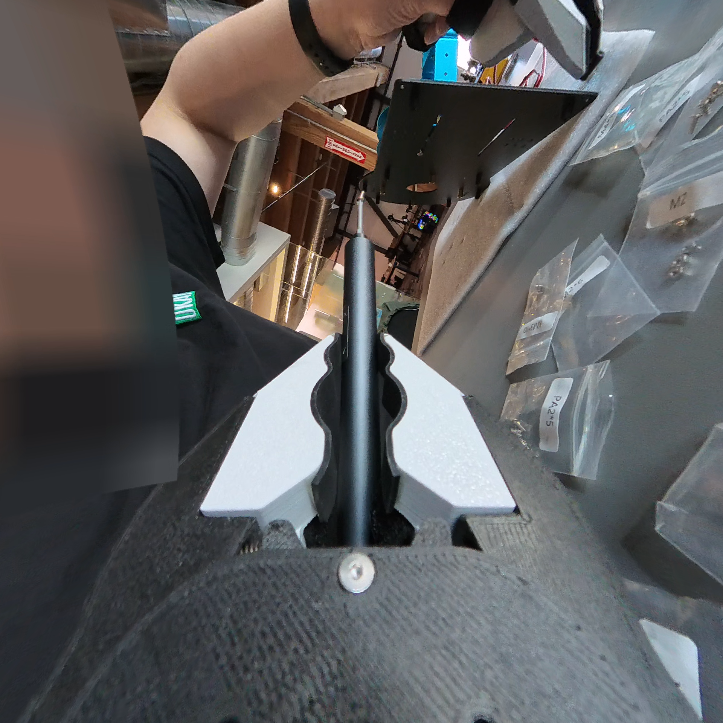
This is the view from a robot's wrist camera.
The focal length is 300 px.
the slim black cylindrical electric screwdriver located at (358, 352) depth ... 13.2 cm
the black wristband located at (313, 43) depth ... 26.6 cm
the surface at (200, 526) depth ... 6.1 cm
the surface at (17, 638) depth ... 15.6 cm
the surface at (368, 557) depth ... 5.2 cm
